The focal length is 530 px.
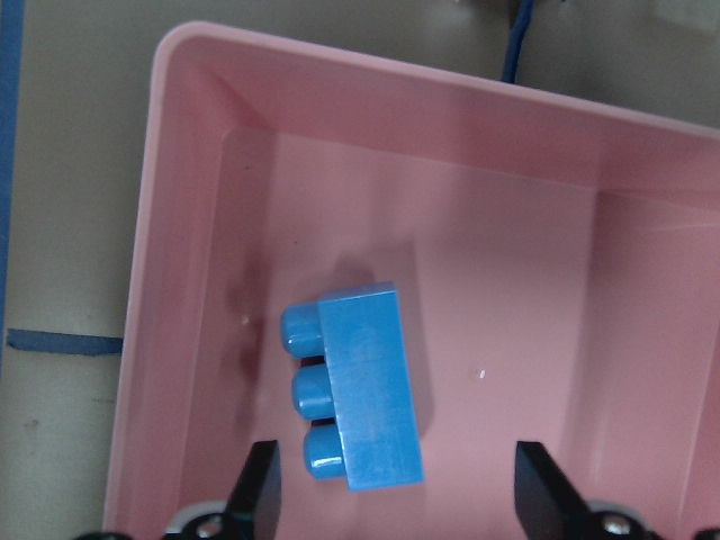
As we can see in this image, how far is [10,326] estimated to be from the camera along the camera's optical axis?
0.26 meters

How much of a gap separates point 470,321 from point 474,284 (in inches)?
0.81

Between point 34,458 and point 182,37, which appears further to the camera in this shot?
point 34,458

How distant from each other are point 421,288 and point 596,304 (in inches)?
3.99

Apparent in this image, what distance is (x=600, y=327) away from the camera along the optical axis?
29.6cm

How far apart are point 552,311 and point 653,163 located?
0.10 m

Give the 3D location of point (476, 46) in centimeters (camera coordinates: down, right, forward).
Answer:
(-11.1, 5.4, 26.3)

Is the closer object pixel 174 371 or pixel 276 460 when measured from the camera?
pixel 276 460

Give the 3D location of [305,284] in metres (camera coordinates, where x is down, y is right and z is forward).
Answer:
(0.008, -0.032, 0.266)

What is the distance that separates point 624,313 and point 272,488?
0.24 metres

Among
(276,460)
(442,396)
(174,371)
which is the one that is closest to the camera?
(276,460)

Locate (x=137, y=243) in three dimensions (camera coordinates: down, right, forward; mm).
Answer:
(-7, -69, 158)

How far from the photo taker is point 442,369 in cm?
28.6

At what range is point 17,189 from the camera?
24.4 cm

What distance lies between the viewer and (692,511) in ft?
1.06

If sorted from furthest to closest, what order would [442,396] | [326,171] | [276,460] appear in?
[442,396] → [326,171] → [276,460]

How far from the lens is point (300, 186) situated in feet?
0.84

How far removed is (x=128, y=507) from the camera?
18.1cm

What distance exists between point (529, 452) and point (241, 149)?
183 millimetres

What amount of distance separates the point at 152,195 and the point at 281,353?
133mm

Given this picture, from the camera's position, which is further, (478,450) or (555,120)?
(478,450)

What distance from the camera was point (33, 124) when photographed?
0.789ft

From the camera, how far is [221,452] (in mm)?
276
